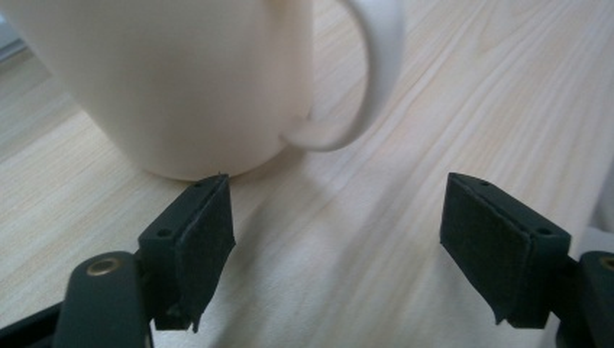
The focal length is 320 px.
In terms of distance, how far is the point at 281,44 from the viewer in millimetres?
77

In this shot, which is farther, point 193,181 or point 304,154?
point 304,154

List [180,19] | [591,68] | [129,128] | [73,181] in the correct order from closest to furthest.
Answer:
[180,19]
[129,128]
[73,181]
[591,68]

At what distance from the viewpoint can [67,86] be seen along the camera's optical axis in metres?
0.076

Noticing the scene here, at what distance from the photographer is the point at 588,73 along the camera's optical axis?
16.2 centimetres

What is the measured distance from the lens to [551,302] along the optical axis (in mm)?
66

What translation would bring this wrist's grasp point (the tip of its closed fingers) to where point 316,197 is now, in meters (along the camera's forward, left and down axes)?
(0.010, 0.006, 0.002)

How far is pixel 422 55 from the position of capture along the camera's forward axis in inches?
6.40

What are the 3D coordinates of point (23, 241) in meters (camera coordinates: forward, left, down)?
(0.111, 0.101, 0.024)

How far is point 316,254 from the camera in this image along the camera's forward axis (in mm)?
113

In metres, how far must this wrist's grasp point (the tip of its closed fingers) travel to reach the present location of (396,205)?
0.028

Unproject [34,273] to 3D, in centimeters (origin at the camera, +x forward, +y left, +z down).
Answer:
(10.6, 9.3, 3.4)

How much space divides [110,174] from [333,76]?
0.352 feet

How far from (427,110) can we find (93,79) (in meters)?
0.129

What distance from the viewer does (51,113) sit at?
137mm

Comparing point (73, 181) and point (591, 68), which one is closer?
point (73, 181)

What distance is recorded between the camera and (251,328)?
101mm

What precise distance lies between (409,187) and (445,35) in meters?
0.098

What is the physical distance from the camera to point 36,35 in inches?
2.44

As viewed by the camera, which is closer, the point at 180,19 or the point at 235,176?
the point at 180,19

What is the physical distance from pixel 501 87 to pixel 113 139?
17.3 cm

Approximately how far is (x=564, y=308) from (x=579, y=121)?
0.409 ft

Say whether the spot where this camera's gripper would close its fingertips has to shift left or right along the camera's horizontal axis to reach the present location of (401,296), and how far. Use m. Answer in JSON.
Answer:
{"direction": "right", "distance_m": 0.023}

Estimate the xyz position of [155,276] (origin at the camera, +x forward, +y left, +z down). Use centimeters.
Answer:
(6.4, 3.1, 2.1)

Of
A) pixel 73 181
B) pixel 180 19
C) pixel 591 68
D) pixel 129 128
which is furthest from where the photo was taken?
pixel 591 68

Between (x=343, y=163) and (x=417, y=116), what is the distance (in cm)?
4.4

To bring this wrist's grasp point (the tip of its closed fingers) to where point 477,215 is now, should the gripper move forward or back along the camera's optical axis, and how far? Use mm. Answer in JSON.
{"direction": "back", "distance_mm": 33}
